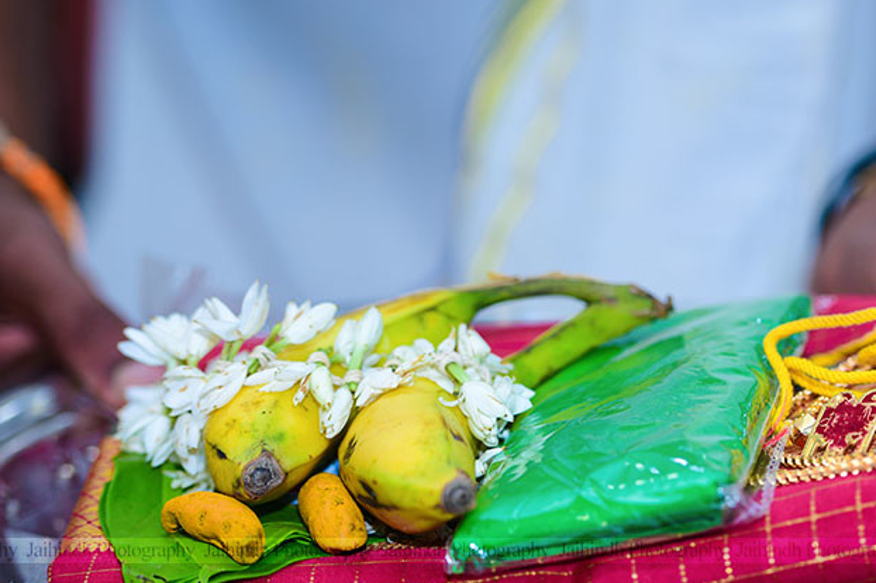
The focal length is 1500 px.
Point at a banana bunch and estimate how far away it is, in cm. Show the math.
Pixel: (402, 418)
Endpoints: (216, 487), (654, 297)
Apparent size = √((654 - 216)² + (487 - 297)²) = 477 px
True size ≈ 11.8 cm
Depth = focal length × true size / apparent size = 1500 × 11.8 / 477 = 37.1 cm
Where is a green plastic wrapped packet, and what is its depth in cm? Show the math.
Pixel: (633, 442)
Endpoints: (448, 569), (809, 311)
Apparent size = √((809 - 448)² + (569 - 311)²) = 444 px
True size ≈ 10.7 cm
Depth = focal length × true size / apparent size = 1500 × 10.7 / 444 = 36.1 cm
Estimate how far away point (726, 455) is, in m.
0.35
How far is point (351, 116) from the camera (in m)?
0.80
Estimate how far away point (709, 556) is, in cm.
35.5
